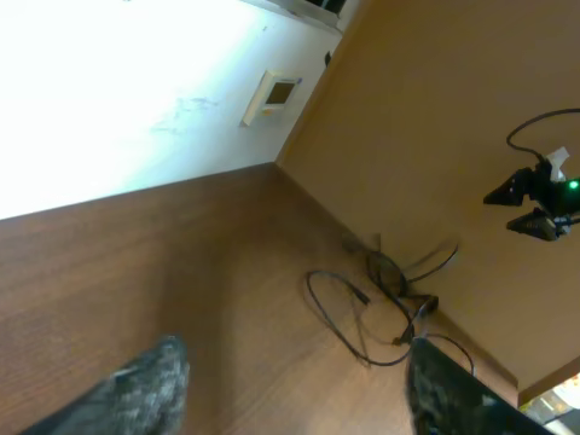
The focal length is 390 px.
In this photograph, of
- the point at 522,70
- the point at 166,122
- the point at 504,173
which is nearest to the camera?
the point at 166,122

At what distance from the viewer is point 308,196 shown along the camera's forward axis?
3.448 ft

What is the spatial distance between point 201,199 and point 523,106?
664 mm

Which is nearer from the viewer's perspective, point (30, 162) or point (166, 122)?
point (30, 162)

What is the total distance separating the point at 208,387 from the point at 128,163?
38.4 cm

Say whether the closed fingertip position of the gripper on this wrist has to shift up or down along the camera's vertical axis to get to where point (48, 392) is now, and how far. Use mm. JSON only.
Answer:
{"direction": "down", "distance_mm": 151}

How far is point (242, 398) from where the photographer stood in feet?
1.70

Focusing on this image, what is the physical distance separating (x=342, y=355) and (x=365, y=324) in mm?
114

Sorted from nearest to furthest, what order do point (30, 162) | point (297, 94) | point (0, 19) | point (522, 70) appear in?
1. point (0, 19)
2. point (30, 162)
3. point (522, 70)
4. point (297, 94)

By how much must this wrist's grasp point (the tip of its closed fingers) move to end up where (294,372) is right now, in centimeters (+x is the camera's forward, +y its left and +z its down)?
(49.6, -0.4, 20.0)

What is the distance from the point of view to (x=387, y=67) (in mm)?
877

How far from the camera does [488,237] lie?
0.84 meters

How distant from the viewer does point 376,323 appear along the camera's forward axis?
2.550 ft

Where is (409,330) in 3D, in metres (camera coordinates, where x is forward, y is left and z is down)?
(0.813, -0.250, 0.237)

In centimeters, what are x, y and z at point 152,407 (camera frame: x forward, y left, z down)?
(7.5, 2.6, 3.6)

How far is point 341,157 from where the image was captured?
0.99 metres

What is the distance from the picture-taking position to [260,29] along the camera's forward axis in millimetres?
678

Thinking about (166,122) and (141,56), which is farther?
(166,122)

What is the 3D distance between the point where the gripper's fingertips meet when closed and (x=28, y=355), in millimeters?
464

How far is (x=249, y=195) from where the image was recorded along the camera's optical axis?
912mm

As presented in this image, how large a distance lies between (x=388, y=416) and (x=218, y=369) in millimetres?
287

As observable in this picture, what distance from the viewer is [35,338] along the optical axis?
454 millimetres

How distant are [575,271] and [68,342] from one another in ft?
2.92

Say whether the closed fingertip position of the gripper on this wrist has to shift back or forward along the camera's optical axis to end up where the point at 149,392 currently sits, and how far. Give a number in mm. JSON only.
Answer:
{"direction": "back", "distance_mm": 24}

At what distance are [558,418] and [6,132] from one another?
120.40 inches

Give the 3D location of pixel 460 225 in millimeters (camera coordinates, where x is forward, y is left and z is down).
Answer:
(871, -386, 18)

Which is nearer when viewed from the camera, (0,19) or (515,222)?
(0,19)
